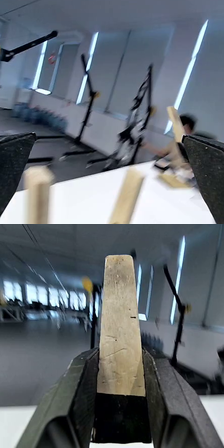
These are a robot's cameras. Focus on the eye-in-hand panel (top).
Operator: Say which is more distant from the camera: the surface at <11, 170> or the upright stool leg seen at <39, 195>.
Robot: the upright stool leg seen at <39, 195>
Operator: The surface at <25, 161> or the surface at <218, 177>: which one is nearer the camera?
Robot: the surface at <218, 177>
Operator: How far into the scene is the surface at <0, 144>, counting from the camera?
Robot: 6.8 centimetres
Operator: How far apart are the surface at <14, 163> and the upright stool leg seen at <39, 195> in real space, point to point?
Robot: 10.6 centimetres
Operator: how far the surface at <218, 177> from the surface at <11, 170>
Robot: 9.6 centimetres
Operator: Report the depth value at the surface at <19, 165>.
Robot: 8.0 centimetres
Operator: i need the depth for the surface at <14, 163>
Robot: 7.6 centimetres
